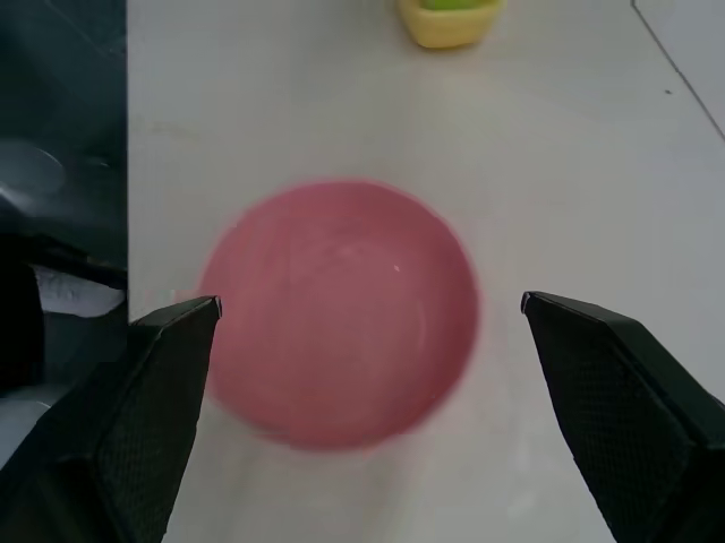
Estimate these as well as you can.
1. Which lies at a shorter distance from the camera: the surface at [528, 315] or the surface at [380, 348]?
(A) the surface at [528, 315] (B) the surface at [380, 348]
A
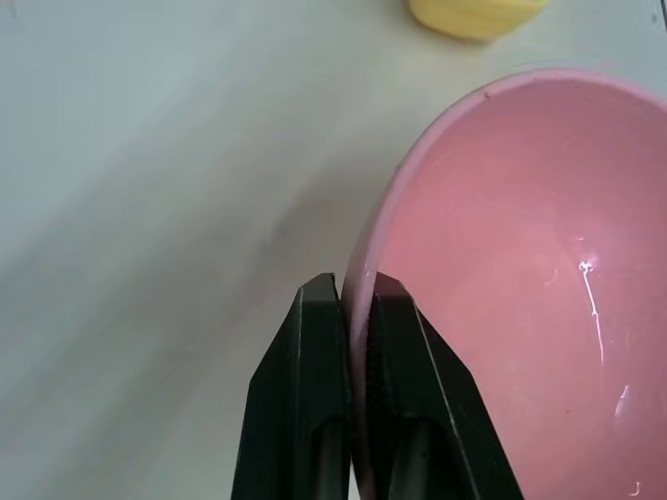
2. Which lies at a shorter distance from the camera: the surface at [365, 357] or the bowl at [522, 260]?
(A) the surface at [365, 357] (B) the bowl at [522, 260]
A
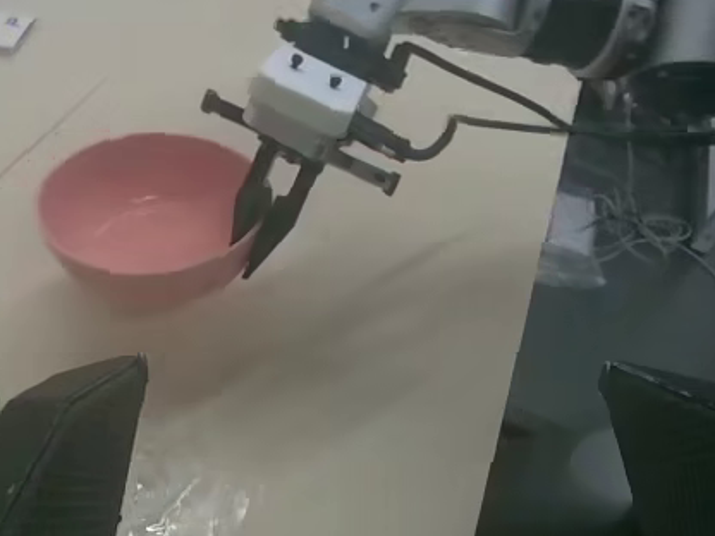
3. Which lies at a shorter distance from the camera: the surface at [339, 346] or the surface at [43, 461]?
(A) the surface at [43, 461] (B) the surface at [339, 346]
A
